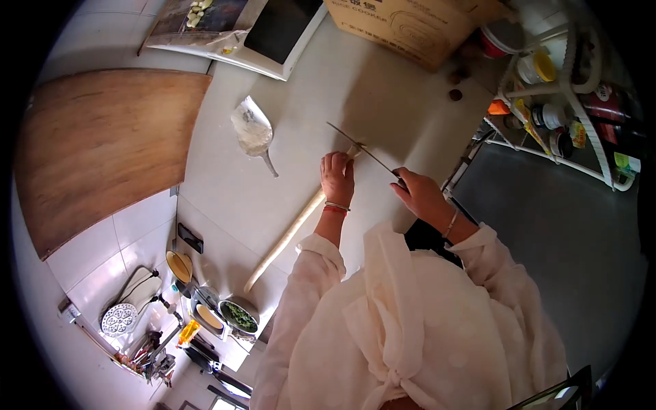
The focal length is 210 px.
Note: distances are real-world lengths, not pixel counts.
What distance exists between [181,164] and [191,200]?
15.1 cm

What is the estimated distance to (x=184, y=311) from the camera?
1.157 metres

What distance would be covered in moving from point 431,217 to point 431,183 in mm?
65

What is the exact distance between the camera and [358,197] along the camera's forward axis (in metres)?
0.498

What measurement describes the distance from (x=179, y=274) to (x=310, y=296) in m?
0.897

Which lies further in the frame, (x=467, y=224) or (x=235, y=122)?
(x=235, y=122)

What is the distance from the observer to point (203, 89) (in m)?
0.511

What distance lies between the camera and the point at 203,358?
1.299 metres

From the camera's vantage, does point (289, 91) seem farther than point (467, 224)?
Yes

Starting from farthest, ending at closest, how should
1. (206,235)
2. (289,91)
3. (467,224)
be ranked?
(206,235) > (289,91) > (467,224)

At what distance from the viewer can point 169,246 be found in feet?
2.561

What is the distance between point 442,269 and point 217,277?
940 millimetres

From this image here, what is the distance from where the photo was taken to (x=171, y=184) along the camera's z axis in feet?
2.005

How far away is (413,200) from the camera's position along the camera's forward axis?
0.371 metres

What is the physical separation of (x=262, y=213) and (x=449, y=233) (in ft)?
1.653

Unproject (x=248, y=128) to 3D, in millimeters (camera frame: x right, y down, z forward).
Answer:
(-243, -221, 530)

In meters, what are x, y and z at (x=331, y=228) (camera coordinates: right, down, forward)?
(-0.007, 0.050, 0.459)

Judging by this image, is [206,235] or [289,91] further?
[206,235]

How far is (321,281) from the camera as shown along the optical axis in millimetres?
381

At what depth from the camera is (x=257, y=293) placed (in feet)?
2.603

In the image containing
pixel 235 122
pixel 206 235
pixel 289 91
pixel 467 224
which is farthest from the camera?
pixel 206 235

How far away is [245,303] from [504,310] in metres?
0.993

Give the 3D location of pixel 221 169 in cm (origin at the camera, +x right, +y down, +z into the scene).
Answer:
(-36.2, -11.7, 60.0)
